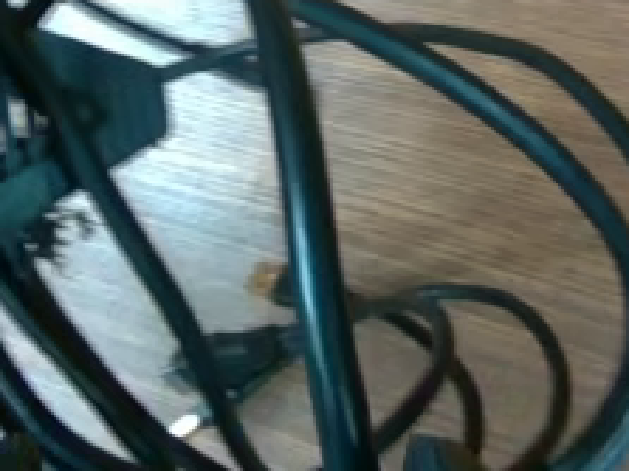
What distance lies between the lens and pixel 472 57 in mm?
332

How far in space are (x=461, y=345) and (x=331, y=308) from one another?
246 mm

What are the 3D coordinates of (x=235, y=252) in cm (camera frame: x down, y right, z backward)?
(0.6, -3.1, -35.8)

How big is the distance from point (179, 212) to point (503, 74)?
0.445 ft

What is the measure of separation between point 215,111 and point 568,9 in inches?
5.38

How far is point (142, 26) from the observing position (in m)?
0.367

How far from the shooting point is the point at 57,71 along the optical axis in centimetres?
16.5

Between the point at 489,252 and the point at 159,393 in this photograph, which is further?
the point at 159,393

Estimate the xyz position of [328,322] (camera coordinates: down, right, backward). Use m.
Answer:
(0.009, 0.001, -0.095)

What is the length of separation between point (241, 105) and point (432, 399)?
0.131m

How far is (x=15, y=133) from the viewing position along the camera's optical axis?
0.538ft

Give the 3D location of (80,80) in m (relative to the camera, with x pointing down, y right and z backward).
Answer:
(-0.029, -0.045, -0.169)

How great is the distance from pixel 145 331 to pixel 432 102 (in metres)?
0.145

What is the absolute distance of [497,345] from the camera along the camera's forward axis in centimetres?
33.1

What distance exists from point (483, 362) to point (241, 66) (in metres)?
0.143

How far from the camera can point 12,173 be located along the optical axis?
16.0 cm

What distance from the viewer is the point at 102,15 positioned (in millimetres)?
372

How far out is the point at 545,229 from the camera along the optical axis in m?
0.326

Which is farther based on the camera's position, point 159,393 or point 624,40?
point 159,393

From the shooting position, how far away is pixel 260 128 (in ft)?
1.163
